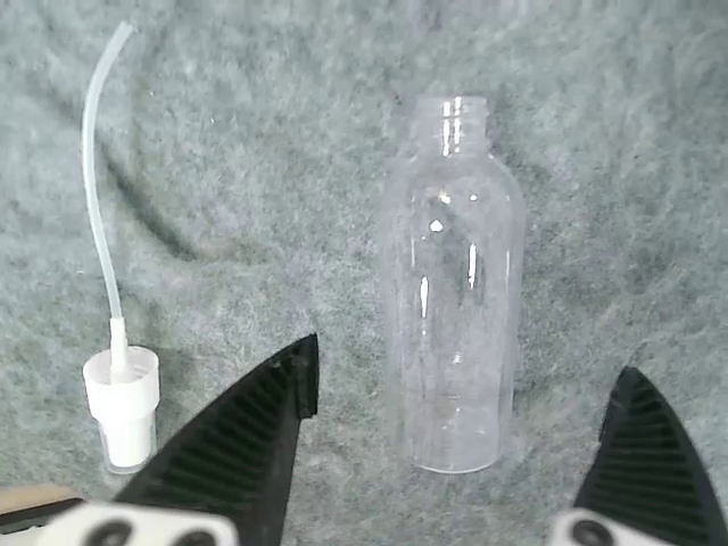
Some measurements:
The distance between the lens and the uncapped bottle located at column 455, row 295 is 19 centimeters.
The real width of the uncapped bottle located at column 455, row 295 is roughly 5 centimeters.
